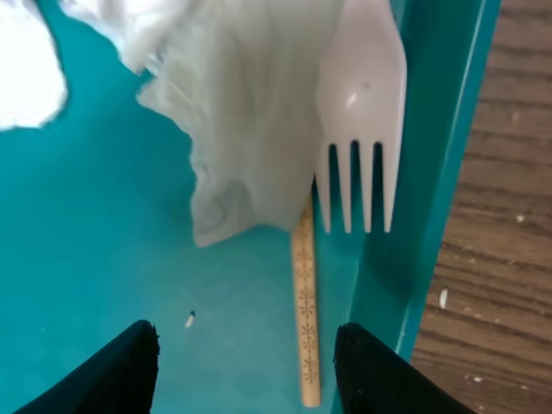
[request] Along the viewing direction, how far away is the wooden stick near [306, 300] in cm?
[reply] Around 12.4 centimeters.
[request] Could you figure out which of the spot at pixel [70, 282] and the spot at pixel [461, 27] is farther away?
[reply] I'd go with the spot at pixel [70, 282].
[request] For this image, determine the depth of the spot at pixel [48, 143]. In cm, please.
[reply] It's about 11.4 centimeters away.
[request] What's the distance from my viewpoint to the spot at pixel [427, 176] in cm?
[reply] I'd say 9.9 centimeters.
[request] Which one is farther, camera-wise: the spot at pixel [345, 53] or the spot at pixel [503, 185]?
[reply] It would be the spot at pixel [503, 185].
[request] Estimate how far from the lens the spot at pixel [122, 135] is. In cm, please.
[reply] The spot at pixel [122, 135] sits about 11.2 centimeters away.
[request] Work out how far the wooden stick near [306, 300] is from the spot at pixel [48, 143]. In cm, please.
[reply] approx 9.8 centimeters
